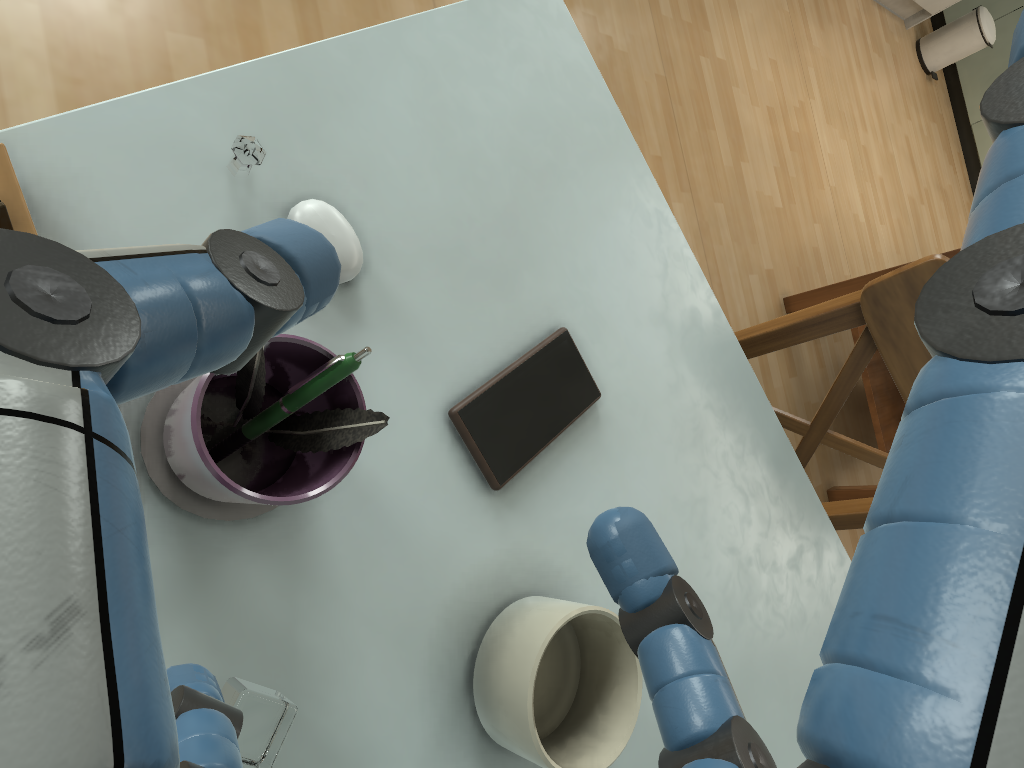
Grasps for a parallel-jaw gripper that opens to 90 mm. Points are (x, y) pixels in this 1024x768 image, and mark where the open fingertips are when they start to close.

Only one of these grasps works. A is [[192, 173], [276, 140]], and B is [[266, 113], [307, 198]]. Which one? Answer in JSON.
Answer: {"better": "A", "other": "misses"}

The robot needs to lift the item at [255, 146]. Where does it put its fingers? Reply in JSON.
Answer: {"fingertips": [[210, 143], [270, 181]]}

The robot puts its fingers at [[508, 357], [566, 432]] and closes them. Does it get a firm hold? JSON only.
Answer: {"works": true}

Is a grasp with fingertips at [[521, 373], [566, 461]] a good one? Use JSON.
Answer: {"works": false, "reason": "finger_hits_object"}

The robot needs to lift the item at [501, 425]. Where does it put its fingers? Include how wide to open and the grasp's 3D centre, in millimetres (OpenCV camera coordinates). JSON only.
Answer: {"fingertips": [[502, 359], [551, 447]], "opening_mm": 90, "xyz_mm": [14, 17, 527]}

